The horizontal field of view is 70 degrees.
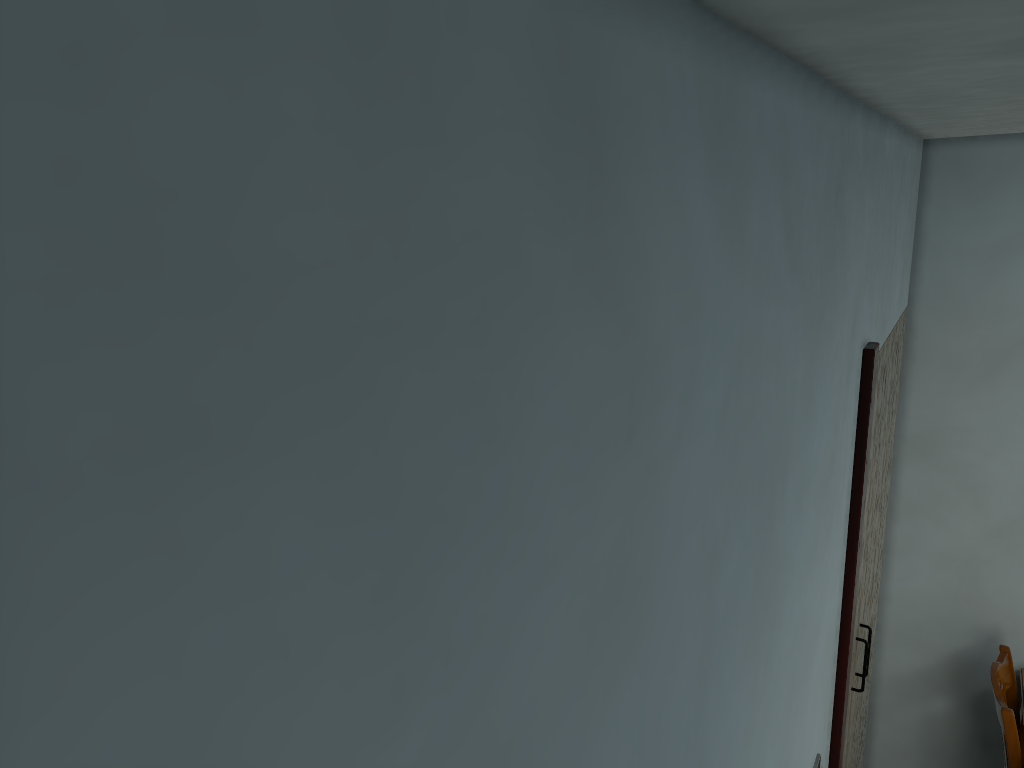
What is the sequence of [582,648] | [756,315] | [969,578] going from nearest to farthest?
[582,648], [756,315], [969,578]

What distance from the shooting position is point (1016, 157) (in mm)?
2394

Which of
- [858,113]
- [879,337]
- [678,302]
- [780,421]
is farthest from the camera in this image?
[879,337]

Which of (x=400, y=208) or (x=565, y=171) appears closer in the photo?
(x=400, y=208)

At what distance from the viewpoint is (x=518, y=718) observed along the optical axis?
1.382 ft

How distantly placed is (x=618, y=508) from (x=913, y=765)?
336.3cm

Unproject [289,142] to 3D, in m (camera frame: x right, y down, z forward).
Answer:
(-0.074, -0.081, 0.243)

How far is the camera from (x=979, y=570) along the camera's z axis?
274.2 cm

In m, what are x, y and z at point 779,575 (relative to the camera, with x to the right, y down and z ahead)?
(0.393, 0.281, 1.066)

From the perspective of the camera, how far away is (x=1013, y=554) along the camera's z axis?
8.756 feet

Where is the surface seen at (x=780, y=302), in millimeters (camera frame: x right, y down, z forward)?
(329, -100, 890)

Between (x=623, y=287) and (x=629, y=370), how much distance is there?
0.060m

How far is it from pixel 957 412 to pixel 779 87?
2347 millimetres

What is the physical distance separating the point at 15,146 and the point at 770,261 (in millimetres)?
776

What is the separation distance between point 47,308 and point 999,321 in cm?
296.8

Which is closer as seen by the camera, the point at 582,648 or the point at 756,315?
the point at 582,648

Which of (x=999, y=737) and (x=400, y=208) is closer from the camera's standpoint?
(x=400, y=208)

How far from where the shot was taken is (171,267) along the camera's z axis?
211 mm

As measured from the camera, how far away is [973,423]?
2.639 metres

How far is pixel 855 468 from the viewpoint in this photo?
5.610 ft

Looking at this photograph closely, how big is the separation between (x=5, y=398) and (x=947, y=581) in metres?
3.286

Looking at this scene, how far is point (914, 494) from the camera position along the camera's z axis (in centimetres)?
280.1

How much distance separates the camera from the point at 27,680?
18.9cm
